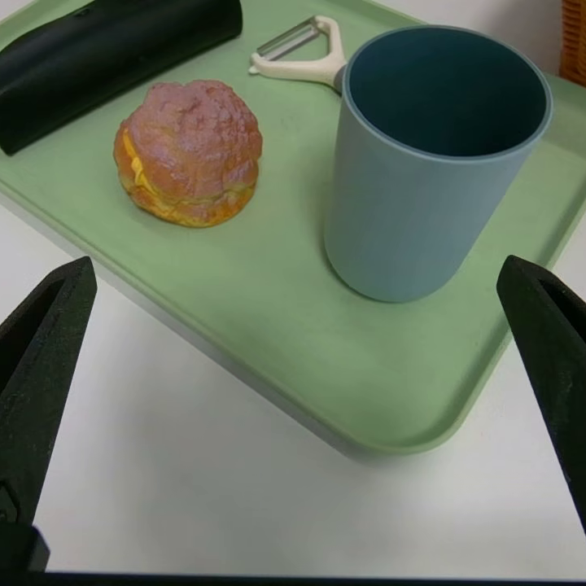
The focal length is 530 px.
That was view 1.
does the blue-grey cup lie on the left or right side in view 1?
Right
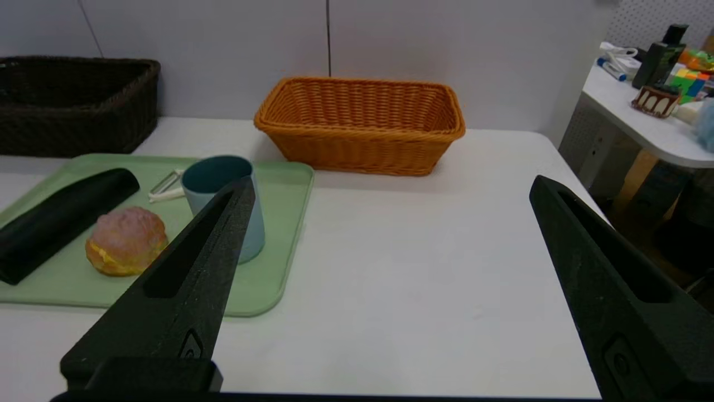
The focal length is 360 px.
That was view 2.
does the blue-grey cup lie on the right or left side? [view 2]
Left
